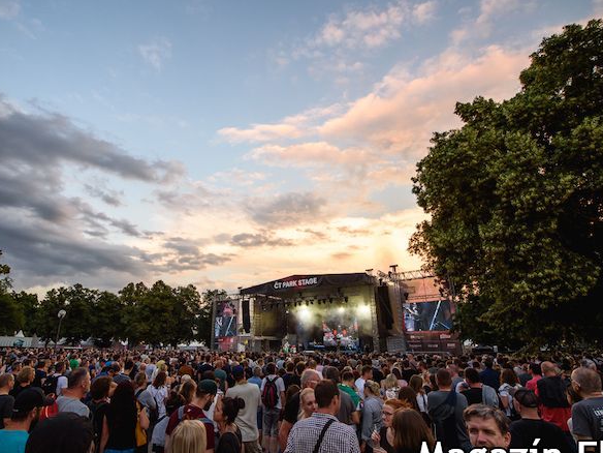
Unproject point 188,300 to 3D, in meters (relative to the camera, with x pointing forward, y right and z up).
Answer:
(59.46, -20.76, -13.54)

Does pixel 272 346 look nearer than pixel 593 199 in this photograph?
No

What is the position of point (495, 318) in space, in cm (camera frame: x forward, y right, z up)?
(1264, 665, -324)

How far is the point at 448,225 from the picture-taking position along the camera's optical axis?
1379cm

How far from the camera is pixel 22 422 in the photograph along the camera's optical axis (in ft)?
8.61

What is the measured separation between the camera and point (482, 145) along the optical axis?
12130mm

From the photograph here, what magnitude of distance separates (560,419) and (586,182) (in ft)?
24.1

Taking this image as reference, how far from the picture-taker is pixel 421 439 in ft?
8.35

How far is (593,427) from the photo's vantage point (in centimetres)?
371

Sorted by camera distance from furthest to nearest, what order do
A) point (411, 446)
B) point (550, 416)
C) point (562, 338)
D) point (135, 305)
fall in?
point (135, 305), point (562, 338), point (550, 416), point (411, 446)

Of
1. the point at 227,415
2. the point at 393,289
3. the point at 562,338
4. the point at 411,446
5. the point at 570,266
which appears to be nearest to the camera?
the point at 411,446

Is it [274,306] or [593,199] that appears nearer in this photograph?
[593,199]

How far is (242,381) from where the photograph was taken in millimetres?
5863

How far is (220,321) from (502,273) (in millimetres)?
38746

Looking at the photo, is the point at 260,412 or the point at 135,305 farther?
the point at 135,305

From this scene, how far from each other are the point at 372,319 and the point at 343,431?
35119mm

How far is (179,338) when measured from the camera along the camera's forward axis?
57769mm

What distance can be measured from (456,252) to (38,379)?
44.2 feet

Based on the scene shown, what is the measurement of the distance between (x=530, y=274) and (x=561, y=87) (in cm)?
691

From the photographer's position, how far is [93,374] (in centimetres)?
1044

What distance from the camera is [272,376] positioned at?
25.6ft

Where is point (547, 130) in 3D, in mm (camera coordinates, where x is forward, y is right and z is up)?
(12518, 8057, 3117)

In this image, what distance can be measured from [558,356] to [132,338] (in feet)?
184
